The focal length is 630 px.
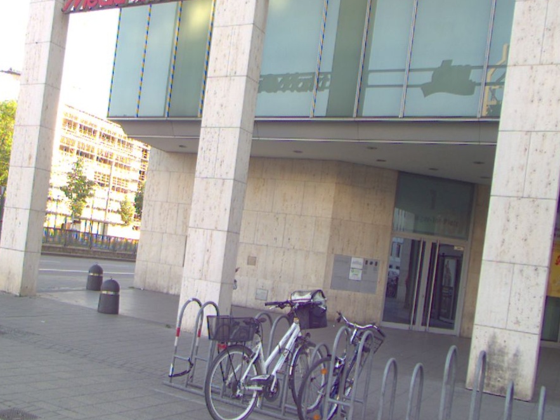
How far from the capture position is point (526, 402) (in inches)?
360

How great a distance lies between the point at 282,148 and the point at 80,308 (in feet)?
21.3

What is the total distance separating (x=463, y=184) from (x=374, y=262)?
11.7ft

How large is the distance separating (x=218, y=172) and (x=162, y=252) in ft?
26.0

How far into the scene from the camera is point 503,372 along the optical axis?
9.04 meters

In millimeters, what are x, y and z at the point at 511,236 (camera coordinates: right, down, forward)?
(3254, 394, 9461)

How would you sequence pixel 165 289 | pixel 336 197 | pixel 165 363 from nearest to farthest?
pixel 165 363 → pixel 336 197 → pixel 165 289

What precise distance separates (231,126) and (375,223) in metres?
7.12

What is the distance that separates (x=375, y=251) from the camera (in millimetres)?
17474

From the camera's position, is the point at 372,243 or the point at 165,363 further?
the point at 372,243

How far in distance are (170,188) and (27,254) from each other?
6226mm

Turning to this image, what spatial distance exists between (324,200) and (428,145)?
3957 millimetres

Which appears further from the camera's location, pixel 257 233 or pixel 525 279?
pixel 257 233

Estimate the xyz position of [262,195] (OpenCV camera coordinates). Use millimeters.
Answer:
(-539, -391, 17921)

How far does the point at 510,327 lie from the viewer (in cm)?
931

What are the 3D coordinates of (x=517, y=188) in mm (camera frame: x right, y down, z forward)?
(3323, -277, 9503)

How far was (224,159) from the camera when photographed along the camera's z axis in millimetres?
11494

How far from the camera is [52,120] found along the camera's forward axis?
1386cm

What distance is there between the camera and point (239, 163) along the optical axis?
1150 cm

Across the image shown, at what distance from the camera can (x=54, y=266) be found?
89.1ft

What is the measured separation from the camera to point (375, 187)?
1752cm

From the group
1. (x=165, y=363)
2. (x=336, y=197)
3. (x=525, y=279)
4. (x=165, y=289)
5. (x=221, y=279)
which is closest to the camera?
(x=165, y=363)

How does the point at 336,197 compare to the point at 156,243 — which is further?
the point at 156,243
